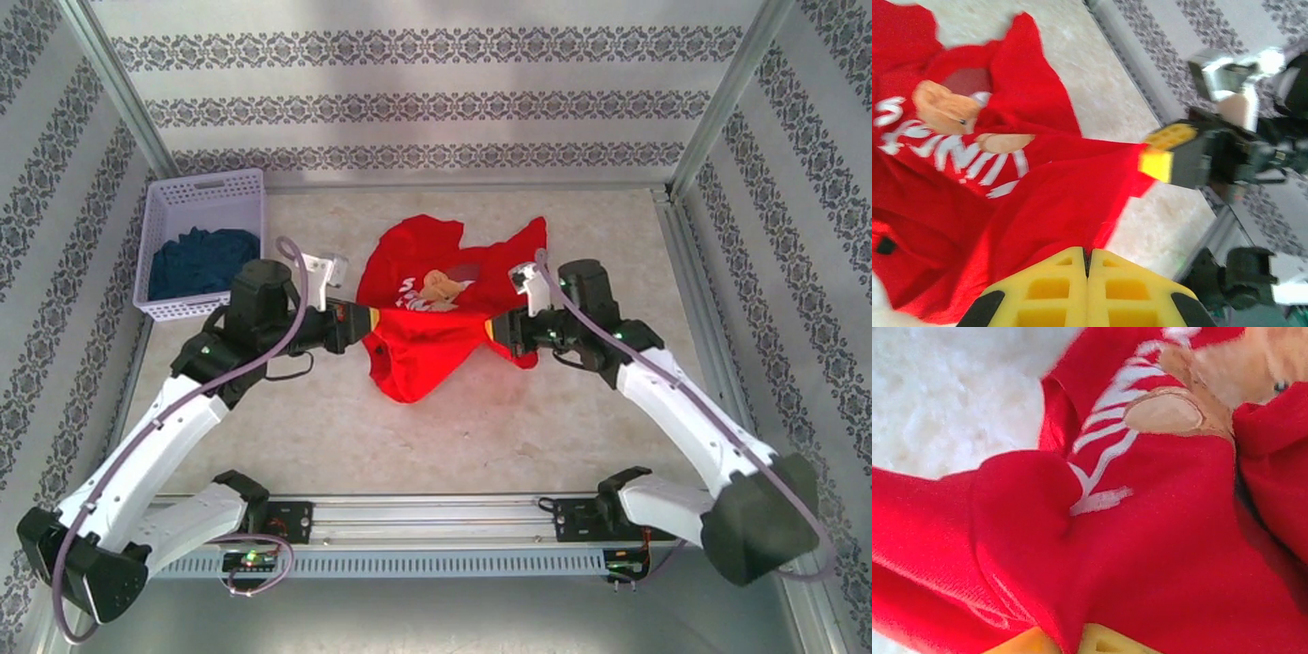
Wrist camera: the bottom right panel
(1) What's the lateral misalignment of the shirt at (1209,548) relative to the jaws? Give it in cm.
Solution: right 5
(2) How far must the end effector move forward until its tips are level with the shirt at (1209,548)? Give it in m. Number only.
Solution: 0.07
